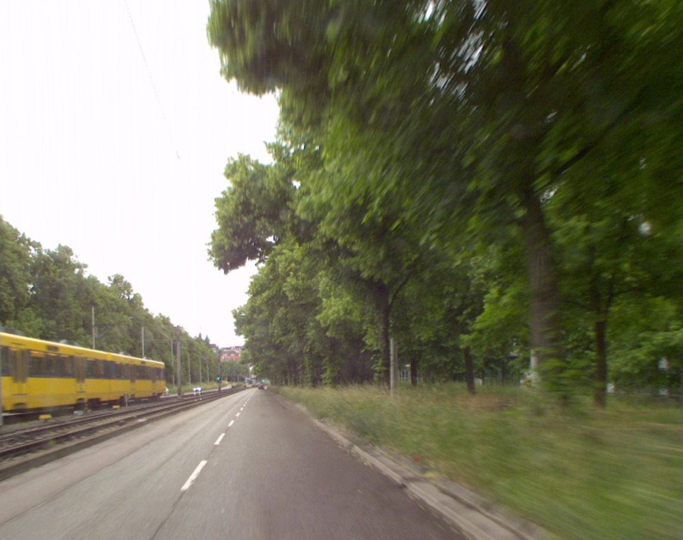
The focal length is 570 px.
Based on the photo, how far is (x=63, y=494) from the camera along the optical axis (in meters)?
6.89

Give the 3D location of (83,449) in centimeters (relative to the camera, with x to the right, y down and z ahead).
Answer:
(-591, 396, 1182)

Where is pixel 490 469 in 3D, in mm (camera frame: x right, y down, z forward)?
(1615, 2180, 6318)

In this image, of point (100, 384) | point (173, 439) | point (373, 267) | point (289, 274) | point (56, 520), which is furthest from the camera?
point (100, 384)

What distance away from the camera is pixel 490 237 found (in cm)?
832

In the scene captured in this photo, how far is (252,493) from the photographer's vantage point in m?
7.11

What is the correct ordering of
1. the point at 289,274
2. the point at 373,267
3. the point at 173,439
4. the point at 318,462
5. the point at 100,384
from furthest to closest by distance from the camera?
1. the point at 100,384
2. the point at 289,274
3. the point at 173,439
4. the point at 373,267
5. the point at 318,462

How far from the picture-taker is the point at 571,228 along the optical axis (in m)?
14.6

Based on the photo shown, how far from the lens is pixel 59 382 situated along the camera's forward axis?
25.0 m

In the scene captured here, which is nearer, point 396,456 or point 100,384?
point 396,456

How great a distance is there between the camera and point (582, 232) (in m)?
17.3

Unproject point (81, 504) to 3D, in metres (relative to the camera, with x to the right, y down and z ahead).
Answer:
(-3.19, 2.79, 6.22)

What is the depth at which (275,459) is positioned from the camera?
35.3 ft

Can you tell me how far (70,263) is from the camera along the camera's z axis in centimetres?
6041

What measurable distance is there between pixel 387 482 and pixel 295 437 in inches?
285

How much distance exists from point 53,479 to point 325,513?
465cm

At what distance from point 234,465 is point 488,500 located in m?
5.36

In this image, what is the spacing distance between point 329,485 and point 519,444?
327cm

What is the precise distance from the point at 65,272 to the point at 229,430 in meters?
51.3

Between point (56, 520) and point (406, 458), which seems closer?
point (56, 520)

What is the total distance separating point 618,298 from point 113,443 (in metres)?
16.1

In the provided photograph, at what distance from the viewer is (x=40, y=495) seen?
6771 mm

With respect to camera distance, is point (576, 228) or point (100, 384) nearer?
point (576, 228)
